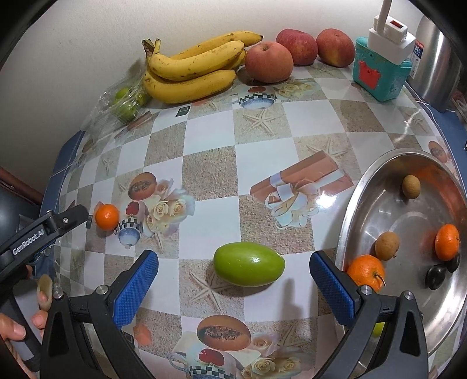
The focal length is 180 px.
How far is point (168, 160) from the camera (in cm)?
21.5
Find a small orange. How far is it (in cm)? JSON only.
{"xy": [365, 270], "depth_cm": 9.8}
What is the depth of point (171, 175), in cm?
20.6
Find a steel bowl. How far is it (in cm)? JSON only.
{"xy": [378, 207], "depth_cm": 13.1}
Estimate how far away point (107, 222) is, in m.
0.186
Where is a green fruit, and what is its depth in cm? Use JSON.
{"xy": [242, 263], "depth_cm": 12.2}
